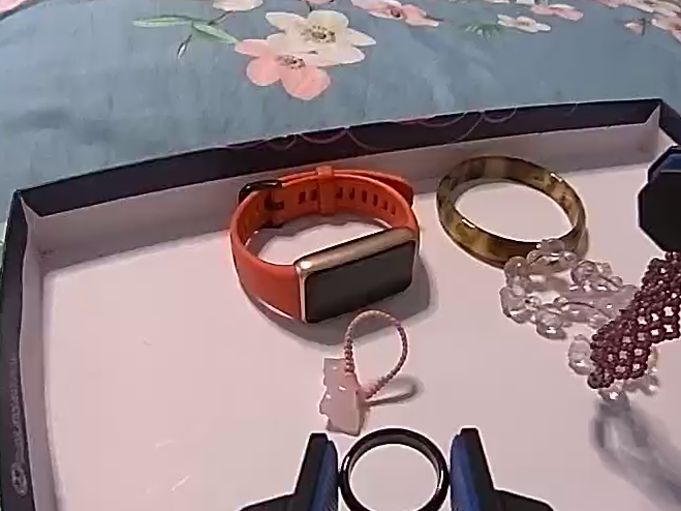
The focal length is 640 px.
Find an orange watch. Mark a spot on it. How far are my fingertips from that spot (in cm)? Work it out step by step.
Where the fingertips would meet: at (389, 455), depth: about 13.1 cm
Orange watch: at (345, 278), depth: about 20.2 cm
Forward = object depth - fingertip depth = 20.2 - 13.1 = 7.1 cm
Right of the fingertips: about -1.4 cm
Down from the fingertips: about -3.8 cm
Distance = sqrt(forward^2 + right^2 + down^2) = sqrt(7.1^2 + (-1.4)^2 + (-3.8)^2) = 8.2 cm
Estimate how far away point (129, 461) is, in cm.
16.8
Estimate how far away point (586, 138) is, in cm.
29.1
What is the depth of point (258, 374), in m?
0.19
